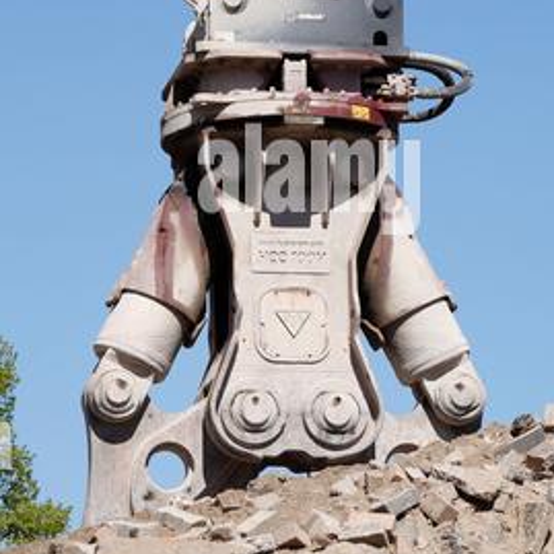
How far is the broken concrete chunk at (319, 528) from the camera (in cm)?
1341.4
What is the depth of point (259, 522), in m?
13.656
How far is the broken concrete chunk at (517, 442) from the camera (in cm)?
1471.5
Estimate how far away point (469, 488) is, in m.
13.750
